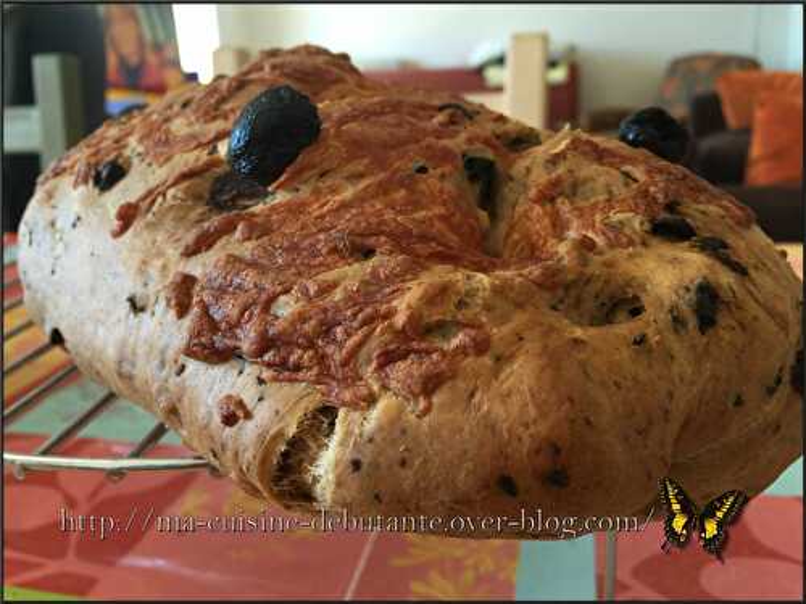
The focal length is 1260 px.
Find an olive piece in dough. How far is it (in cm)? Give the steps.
Pixel: (655, 134)
Edge pixels: (623, 121), (687, 147)
Size in pixels = sqrt((687 - 623)^2 + (147 - 121)^2) = 69 px
Real size: about 2.1 cm
Distance = focal length * real size / size in pixels = 1260 * 2.1 / 69 = 38.3 cm
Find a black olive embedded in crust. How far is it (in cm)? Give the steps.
Pixel: (273, 134)
Edge pixels: (239, 173), (303, 95)
Size in pixels = sqrt((303 - 239)^2 + (173 - 95)^2) = 101 px
Real size: about 2.7 cm
Distance = focal length * real size / size in pixels = 1260 * 2.7 / 101 = 33.7 cm
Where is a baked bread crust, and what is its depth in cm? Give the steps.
Pixel: (419, 305)
Edge pixels: (20, 234), (787, 369)
Size in pixels = sqrt((787 - 20)^2 + (369 - 234)^2) = 779 px
Real size: about 20.0 cm
Distance = focal length * real size / size in pixels = 1260 * 20.0 / 779 = 32.3 cm
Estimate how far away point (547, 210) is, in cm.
34.4
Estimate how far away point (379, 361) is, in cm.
29.8
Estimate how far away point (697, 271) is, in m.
0.317
